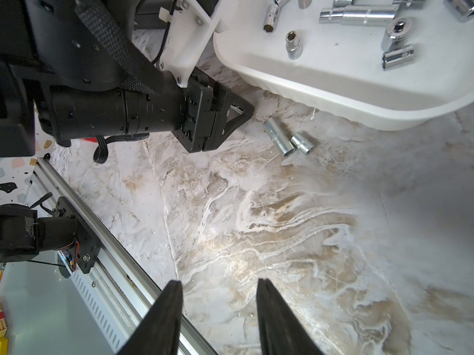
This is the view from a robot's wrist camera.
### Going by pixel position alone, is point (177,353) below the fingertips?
Yes.

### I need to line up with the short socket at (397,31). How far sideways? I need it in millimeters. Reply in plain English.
Lining my fingers up with the short socket at (397,31) takes a sideways move of 169mm to the right.

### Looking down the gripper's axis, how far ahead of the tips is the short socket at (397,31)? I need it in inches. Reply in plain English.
The forward distance from the fingertips along the gripper's axis to the short socket at (397,31) is 6.7in.

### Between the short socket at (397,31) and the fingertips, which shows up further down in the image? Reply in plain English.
In the image, the fingertips appear further down.

